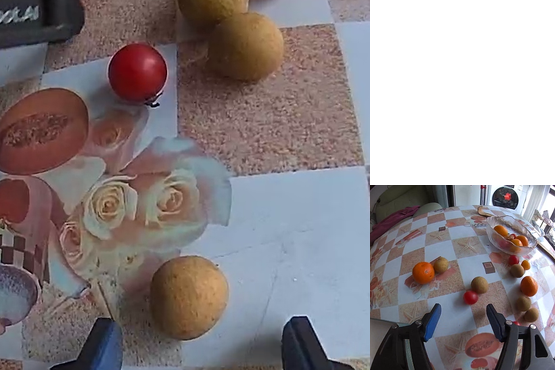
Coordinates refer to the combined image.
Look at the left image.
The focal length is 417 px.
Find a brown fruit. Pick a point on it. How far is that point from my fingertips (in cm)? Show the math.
Where the fingertips would meet: at (204, 339), depth ≈ 12.9 cm
Brown fruit: at (188, 296), depth ≈ 11.6 cm
Forward = object depth − fingertip depth = 11.6 − 12.9 = -1.3 cm
Right of the fingertips ≈ -0.5 cm
Down from the fingertips ≈ -1.6 cm
Straight-line distance = √(forward² + right² + down²) = √((-1.3)² + (-0.5)² + (-1.6)²) = 2.1 cm
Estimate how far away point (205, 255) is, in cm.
13.9
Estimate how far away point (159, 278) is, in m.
0.122
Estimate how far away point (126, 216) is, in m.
0.149
